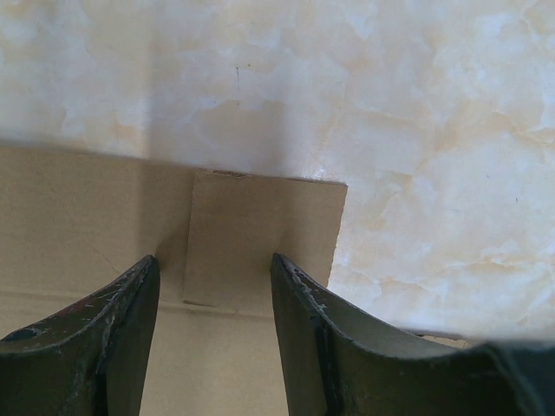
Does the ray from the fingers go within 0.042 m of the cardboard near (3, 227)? no
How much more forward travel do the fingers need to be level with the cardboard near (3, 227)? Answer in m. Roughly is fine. about 0.01 m
